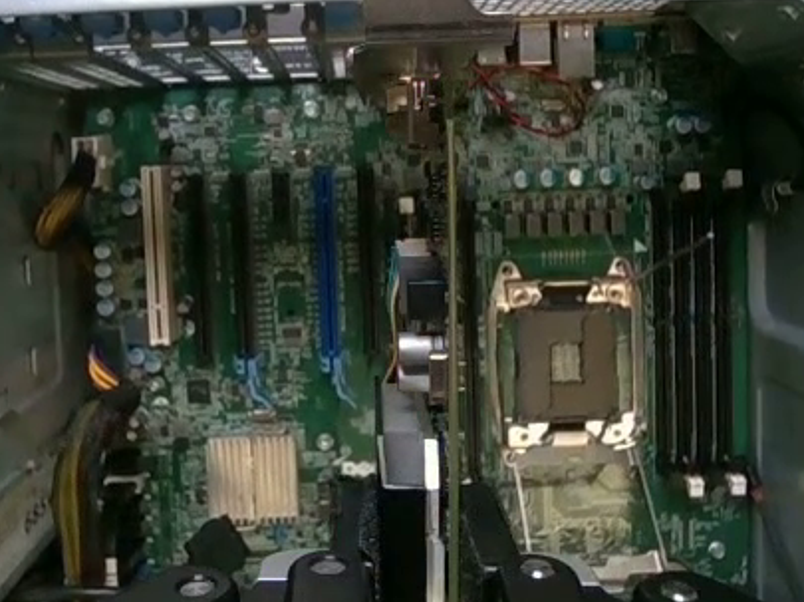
> Estimate depth: the CPU socket at pixel x=562, y=338. I need it in inches.
15.1
> What's the CPU socket at pixel x=562, y=338's width (inches)?
3.0
